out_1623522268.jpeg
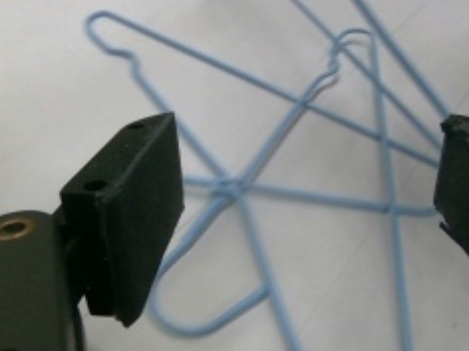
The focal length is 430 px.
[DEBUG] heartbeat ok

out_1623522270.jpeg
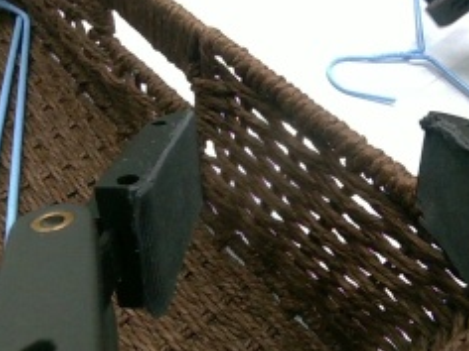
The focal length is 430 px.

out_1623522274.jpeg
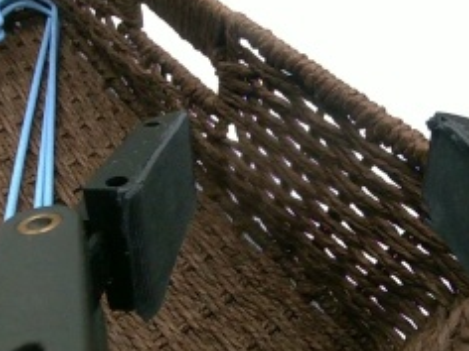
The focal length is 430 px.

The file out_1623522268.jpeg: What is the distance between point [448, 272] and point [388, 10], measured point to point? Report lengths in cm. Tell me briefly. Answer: I'd say 29.8 centimetres.
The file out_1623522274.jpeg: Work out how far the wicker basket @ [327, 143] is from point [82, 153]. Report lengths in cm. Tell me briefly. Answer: They're about 16.6 centimetres apart.
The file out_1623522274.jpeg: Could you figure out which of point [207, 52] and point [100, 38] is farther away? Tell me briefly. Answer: Point [100, 38] is deeper.
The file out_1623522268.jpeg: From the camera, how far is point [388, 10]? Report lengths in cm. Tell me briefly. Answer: Roughly 43.7 centimetres from the viewpoint.
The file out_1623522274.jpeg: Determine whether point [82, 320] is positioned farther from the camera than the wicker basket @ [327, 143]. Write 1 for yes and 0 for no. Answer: 0
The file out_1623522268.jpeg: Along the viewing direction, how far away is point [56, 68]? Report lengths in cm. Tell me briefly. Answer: It's about 34.7 centimetres away.
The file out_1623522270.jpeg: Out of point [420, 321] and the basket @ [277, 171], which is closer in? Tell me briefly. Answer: Point [420, 321] is closest.
